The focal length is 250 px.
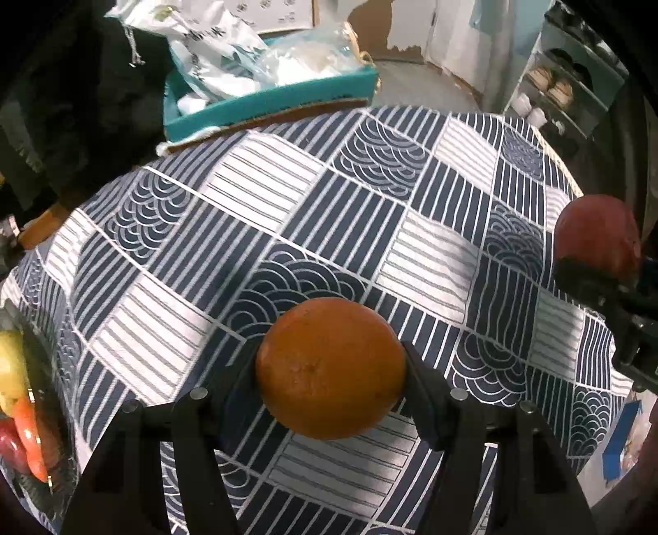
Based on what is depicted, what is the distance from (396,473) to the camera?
0.382 ft

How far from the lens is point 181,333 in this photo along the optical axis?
14.3 centimetres

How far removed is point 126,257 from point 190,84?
1.136 feet

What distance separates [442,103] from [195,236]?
133.5 centimetres

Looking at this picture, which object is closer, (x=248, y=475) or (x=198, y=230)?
(x=248, y=475)

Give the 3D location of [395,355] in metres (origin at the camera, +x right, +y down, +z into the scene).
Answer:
(0.026, 0.030, 0.092)

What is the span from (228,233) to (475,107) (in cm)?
150.6

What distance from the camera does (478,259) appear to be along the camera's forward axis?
18.1 cm

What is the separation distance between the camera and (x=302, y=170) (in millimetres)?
190

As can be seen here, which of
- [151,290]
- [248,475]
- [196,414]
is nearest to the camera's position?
[196,414]

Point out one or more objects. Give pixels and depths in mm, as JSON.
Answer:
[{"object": "orange", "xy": [331, 366], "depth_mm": 82}]

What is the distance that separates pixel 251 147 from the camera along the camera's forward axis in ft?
0.595

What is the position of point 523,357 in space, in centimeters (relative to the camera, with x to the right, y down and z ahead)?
(15.6, 6.4, 14.8)

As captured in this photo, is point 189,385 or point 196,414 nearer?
point 196,414

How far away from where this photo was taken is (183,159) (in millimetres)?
177

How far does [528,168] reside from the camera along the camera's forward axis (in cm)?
21.8

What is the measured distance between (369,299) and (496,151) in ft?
0.790

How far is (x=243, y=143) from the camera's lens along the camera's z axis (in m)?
0.182
